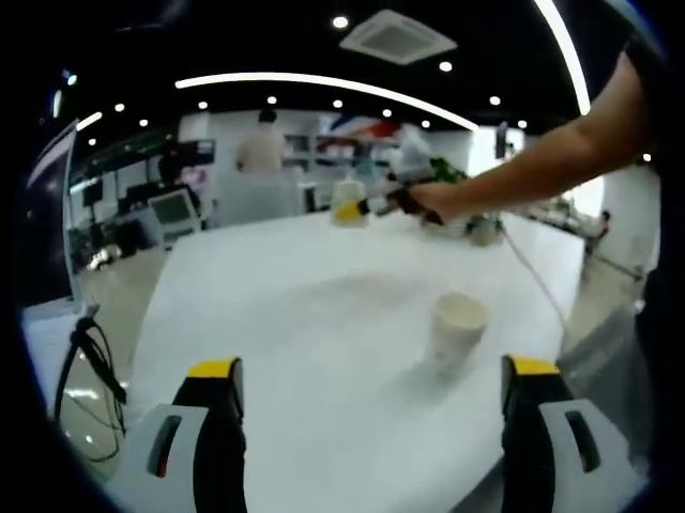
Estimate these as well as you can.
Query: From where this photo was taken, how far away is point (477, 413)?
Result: 22.1 centimetres
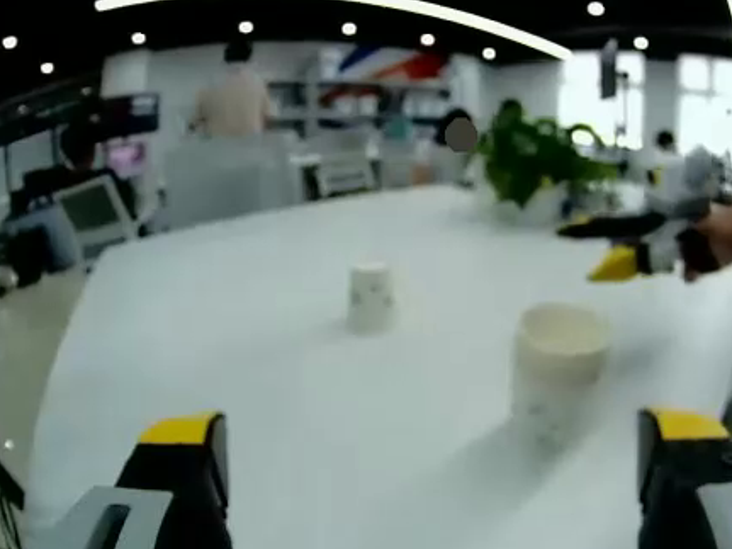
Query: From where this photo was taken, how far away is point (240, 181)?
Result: 110.8 centimetres
